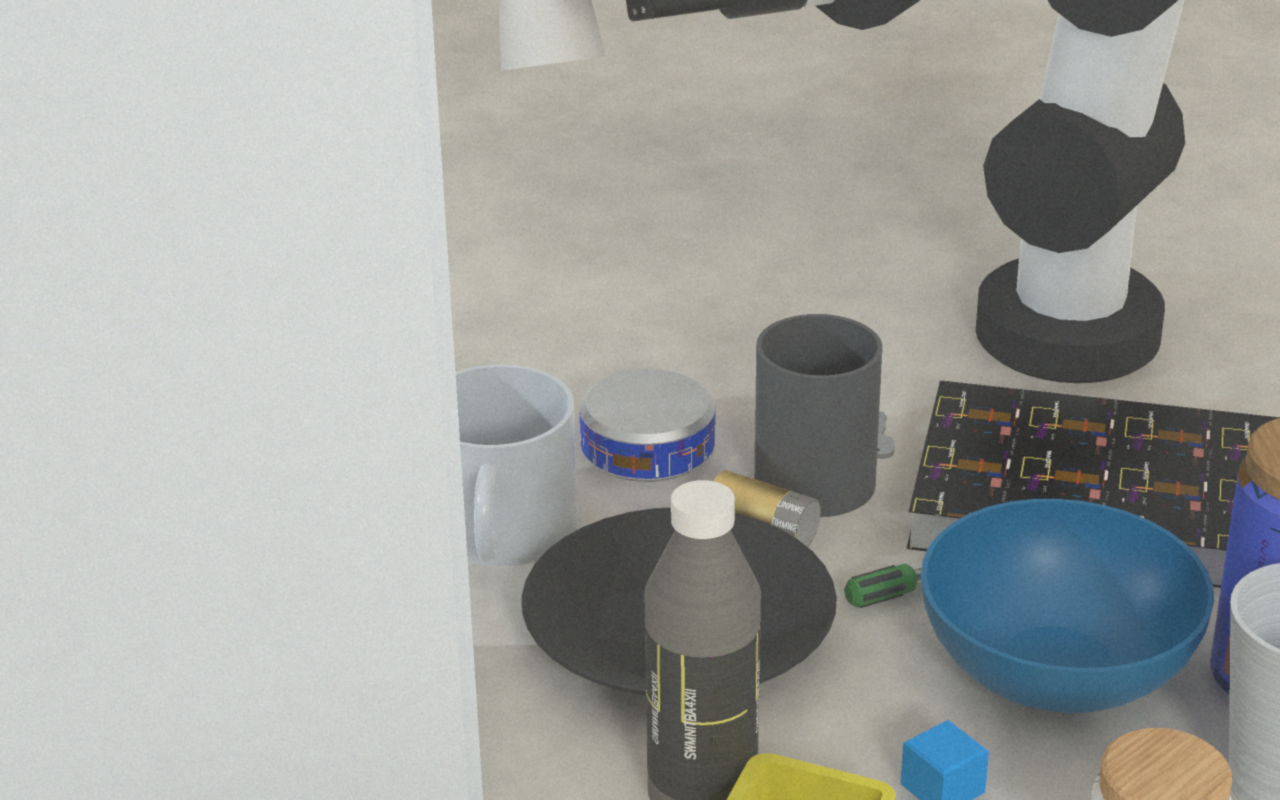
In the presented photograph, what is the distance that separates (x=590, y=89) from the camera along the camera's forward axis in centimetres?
193.1

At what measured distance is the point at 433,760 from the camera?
1.135 metres

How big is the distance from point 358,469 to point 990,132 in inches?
36.94

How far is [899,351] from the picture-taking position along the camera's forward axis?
156.5 cm

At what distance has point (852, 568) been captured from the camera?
4.453 feet

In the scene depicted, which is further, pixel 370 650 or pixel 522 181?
pixel 522 181

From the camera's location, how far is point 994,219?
172.5 cm

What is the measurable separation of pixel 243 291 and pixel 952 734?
43.9 cm

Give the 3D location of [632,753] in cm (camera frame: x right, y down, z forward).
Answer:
(-0.4, 18.6, 122.1)

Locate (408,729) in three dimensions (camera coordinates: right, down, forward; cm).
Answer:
(-11.2, 15.9, 112.3)

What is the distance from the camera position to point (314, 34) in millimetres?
930

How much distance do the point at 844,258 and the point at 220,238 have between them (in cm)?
77.5

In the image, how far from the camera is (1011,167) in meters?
1.479

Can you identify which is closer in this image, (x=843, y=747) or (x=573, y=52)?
(x=843, y=747)

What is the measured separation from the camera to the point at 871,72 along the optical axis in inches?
76.88

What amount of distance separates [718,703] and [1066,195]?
491 millimetres

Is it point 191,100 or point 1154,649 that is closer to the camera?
point 191,100
